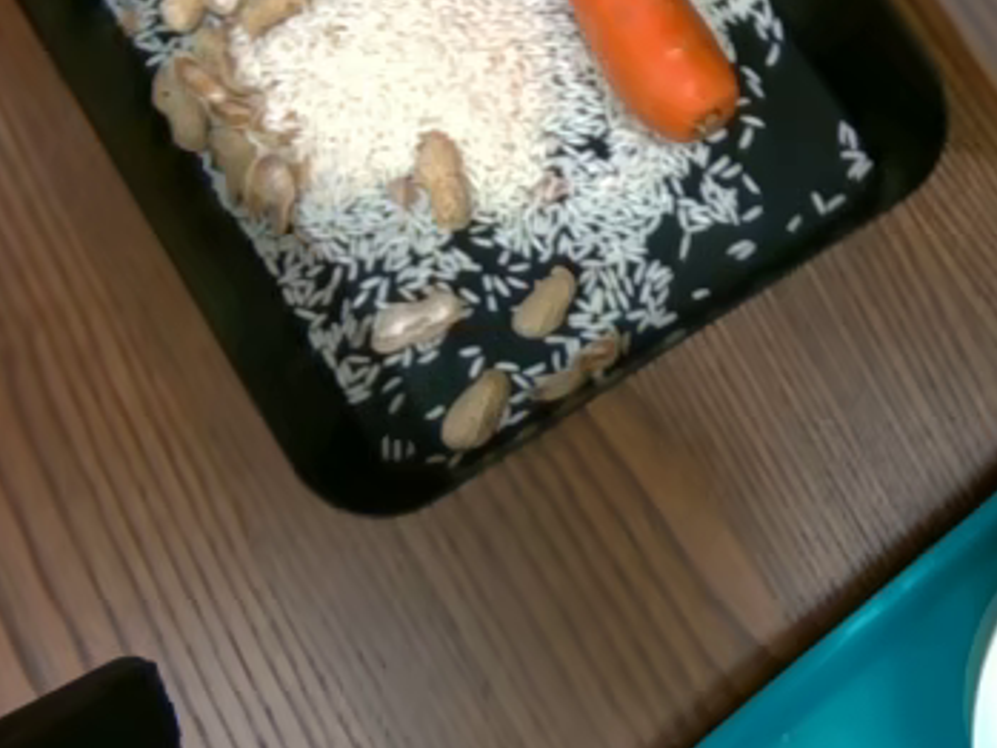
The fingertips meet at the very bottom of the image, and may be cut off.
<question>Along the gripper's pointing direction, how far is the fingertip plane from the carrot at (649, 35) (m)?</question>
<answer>0.187m.</answer>
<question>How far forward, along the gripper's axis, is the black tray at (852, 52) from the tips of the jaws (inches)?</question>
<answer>7.7in.</answer>
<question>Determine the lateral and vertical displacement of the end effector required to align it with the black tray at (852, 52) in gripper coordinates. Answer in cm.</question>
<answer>Right: 6.5cm, up: 4.3cm.</answer>
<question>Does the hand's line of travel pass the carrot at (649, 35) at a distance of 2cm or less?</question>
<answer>No.</answer>
